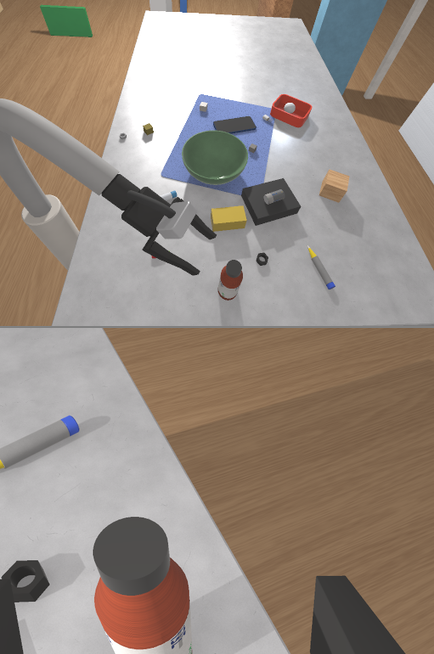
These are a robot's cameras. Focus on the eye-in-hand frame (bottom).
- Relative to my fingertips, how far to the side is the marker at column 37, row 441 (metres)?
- 0.146 metres left
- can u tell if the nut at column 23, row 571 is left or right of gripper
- left
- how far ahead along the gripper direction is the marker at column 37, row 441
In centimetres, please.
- approx. 29.3 centimetres
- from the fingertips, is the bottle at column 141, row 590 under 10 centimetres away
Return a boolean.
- true
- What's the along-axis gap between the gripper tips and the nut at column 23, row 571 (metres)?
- approx. 0.189 metres
